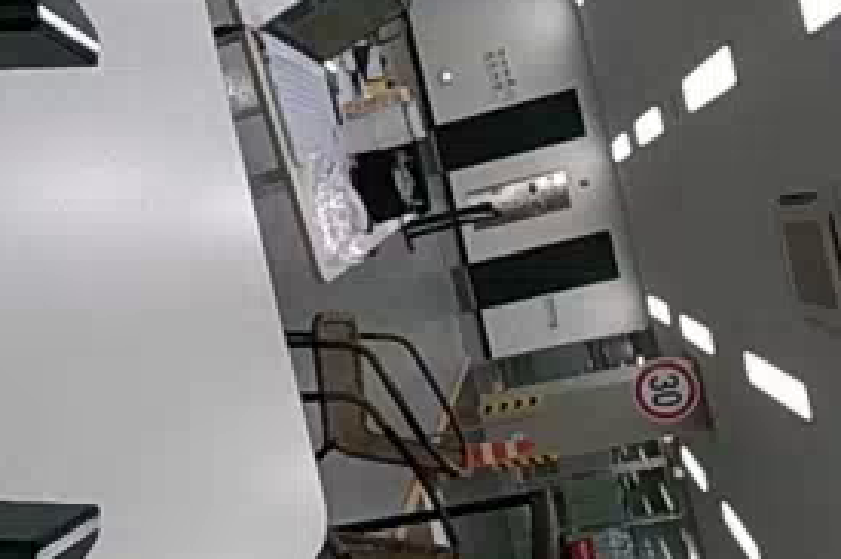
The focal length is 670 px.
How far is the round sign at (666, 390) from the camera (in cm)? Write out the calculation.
Real span ≈ 45.8 cm
Edge pixels: (666, 358), (666, 423)
Apparent span = 423 - 358 = 65 px
Distance from the camera = focal length * real span / apparent span = 670 * 45.8 / 65 = 472.1 cm
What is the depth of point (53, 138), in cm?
40.8
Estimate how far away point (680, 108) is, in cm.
603.3
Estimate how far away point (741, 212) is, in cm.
504.7
